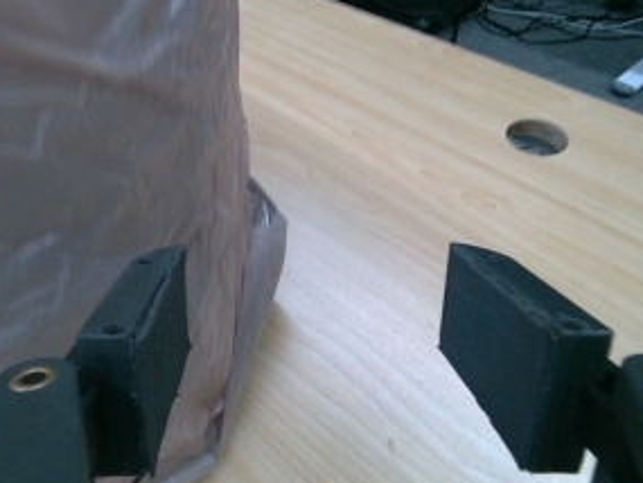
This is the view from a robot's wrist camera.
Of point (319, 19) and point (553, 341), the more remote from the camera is point (319, 19).
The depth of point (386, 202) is 39.6cm.
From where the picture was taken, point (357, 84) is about 49.6cm away.
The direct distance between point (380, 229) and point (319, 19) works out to 32.9cm.
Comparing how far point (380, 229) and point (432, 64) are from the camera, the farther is point (432, 64).
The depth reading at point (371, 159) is 42.7cm.
